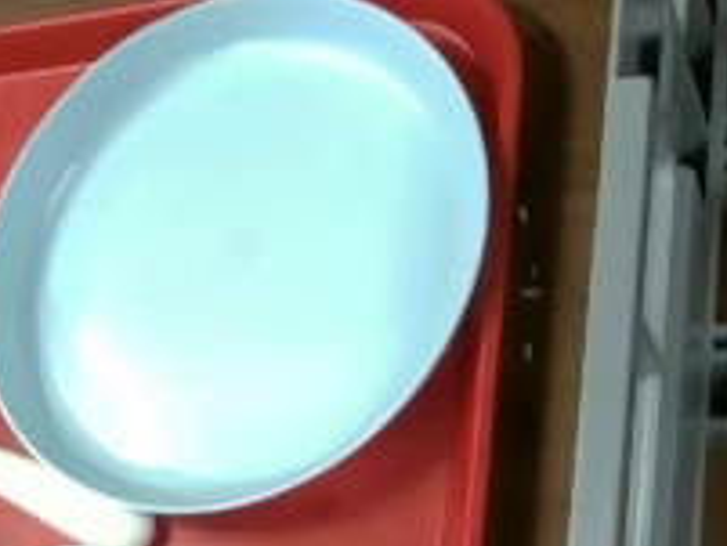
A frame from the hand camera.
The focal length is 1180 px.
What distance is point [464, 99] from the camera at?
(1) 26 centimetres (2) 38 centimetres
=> 2
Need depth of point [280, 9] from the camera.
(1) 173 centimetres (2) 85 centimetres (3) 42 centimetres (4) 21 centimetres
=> 3
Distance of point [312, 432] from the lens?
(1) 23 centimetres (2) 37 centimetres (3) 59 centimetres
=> 2
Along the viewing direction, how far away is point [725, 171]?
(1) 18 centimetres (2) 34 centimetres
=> 2
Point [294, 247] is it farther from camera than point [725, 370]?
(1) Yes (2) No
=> 1
